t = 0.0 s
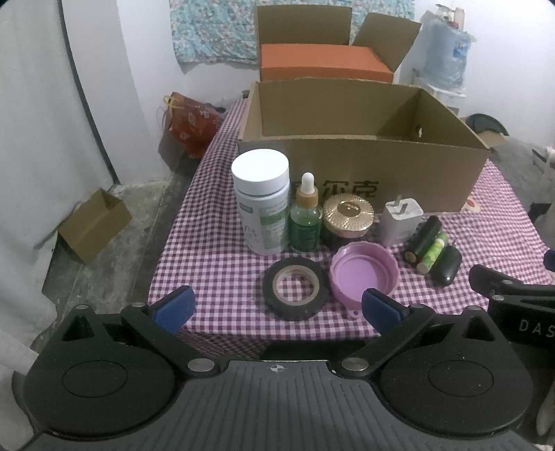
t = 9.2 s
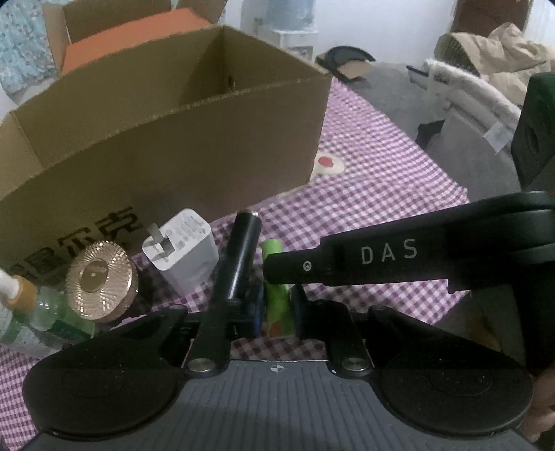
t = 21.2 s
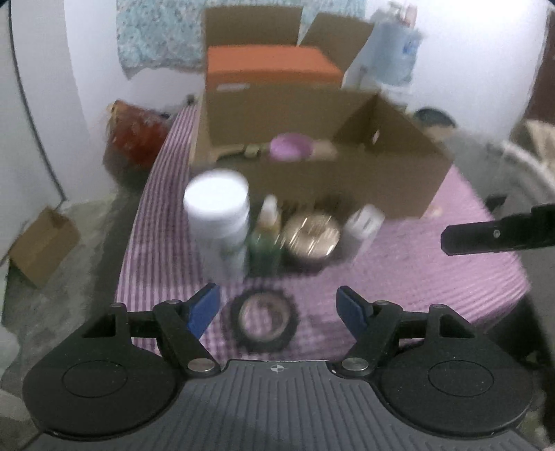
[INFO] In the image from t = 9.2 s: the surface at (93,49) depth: 423 mm
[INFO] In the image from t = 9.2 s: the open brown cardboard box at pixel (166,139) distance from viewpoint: 135 mm
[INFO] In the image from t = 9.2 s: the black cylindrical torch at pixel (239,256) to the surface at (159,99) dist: 263 mm
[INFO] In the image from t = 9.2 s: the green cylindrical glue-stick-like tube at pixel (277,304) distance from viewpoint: 137 mm
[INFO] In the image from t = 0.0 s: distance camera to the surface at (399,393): 47 mm
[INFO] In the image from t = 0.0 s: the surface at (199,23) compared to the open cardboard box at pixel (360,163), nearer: the open cardboard box at pixel (360,163)
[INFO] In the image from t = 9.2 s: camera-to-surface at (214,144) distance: 157 mm
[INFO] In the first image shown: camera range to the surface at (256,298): 255 mm
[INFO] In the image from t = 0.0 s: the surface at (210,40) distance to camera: 1144 mm
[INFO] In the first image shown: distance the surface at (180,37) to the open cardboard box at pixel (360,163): 1436 mm
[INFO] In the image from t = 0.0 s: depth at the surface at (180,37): 1088 mm
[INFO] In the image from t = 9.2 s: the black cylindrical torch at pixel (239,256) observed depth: 177 mm
